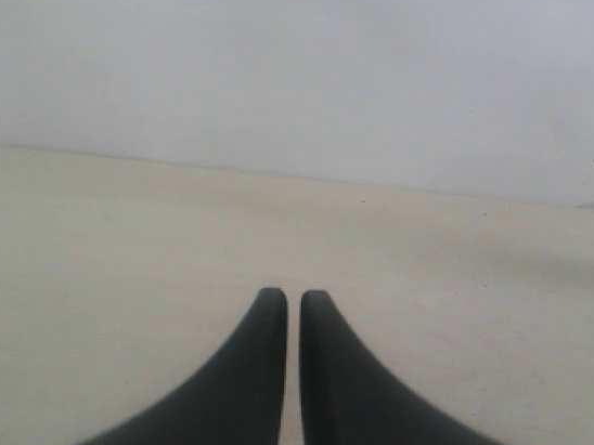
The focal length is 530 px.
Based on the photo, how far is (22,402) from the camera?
360mm

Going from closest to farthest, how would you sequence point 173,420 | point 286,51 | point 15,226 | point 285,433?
point 173,420 < point 285,433 < point 15,226 < point 286,51

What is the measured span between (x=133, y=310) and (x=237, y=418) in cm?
41.0

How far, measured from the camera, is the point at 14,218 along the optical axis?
1.854ft

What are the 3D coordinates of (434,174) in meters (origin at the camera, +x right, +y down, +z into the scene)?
(0.183, -0.064, 0.711)

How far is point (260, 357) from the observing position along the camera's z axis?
0.277ft

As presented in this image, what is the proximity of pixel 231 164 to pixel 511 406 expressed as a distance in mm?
466

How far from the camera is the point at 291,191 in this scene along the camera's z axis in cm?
68.6

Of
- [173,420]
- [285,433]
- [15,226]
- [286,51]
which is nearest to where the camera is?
[173,420]

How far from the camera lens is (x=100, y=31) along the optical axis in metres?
0.651

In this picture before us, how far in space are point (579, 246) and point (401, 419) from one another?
2.106 ft

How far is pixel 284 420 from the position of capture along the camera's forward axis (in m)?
0.377

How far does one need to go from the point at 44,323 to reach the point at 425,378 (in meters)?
0.299

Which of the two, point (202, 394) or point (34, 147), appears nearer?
point (202, 394)

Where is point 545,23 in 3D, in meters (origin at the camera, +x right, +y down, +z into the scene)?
(0.282, -0.227, 0.601)

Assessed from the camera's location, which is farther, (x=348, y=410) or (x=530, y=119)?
(x=530, y=119)

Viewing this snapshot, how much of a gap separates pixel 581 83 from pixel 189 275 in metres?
0.506

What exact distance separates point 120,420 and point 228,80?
0.440 meters

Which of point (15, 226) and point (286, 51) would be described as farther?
point (286, 51)

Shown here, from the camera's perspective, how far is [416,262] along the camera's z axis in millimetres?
559

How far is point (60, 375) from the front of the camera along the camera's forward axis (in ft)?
1.257

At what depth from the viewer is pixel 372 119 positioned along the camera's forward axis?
678 millimetres

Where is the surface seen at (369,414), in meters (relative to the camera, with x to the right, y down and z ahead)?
(0.009, 0.024, 0.068)
